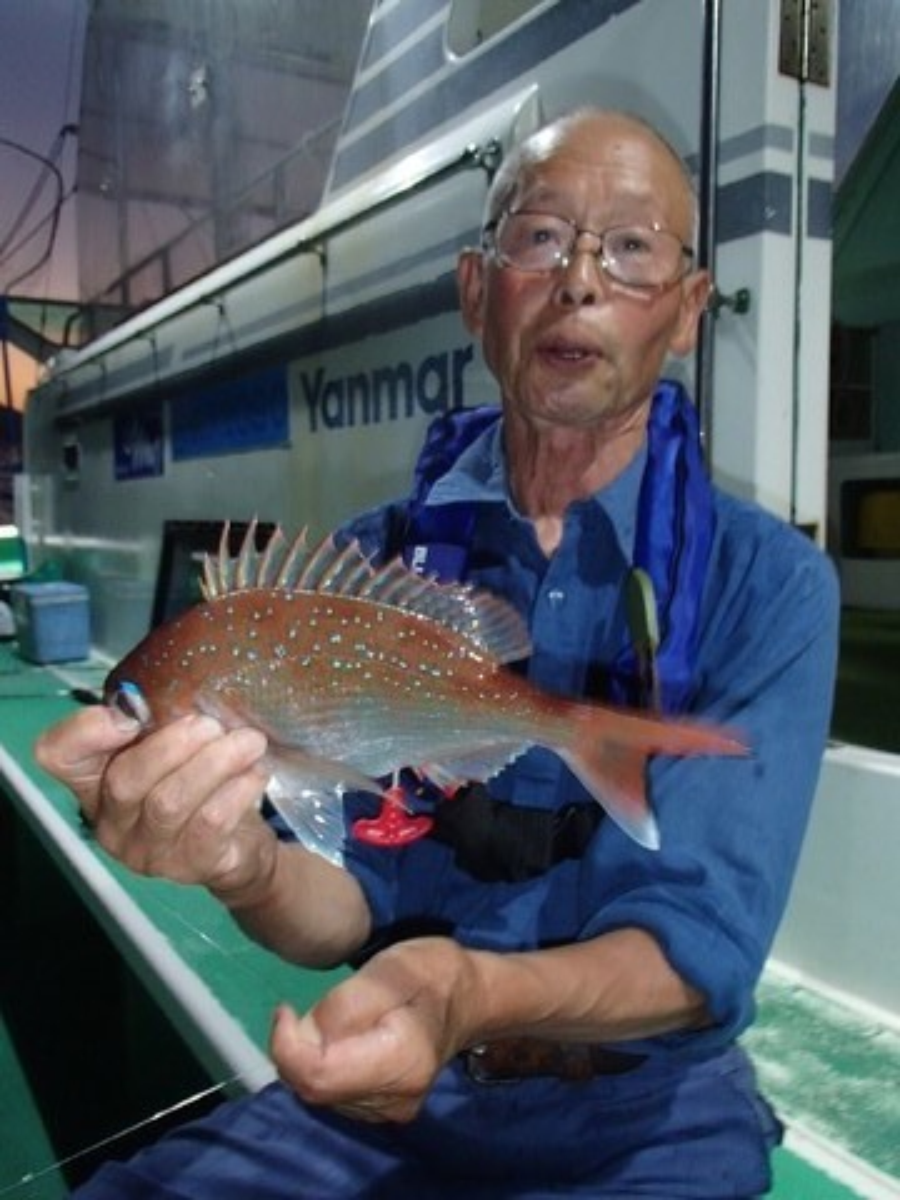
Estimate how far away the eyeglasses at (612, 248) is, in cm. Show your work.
Endpoints: (484, 238), (690, 264)
Real span ≈ 15.0 cm
Apparent span = √((690 - 484)² + (264 - 238)²) = 208 px
Focal length ≈ 970 px
Distance = focal length · real span / apparent span = 970 · 15.0 / 208 = 70.0 cm
